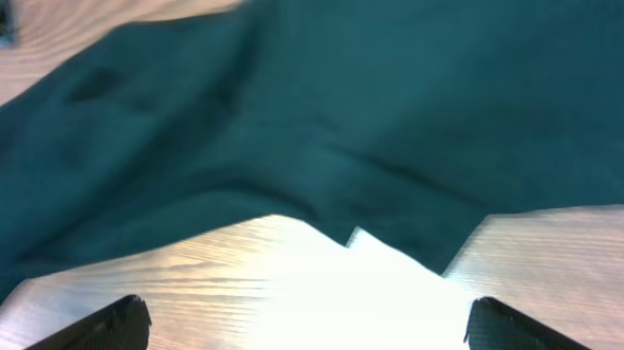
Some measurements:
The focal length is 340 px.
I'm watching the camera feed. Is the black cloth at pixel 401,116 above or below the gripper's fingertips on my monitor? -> above
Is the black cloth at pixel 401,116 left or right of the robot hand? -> right
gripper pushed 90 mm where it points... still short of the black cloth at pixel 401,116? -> yes
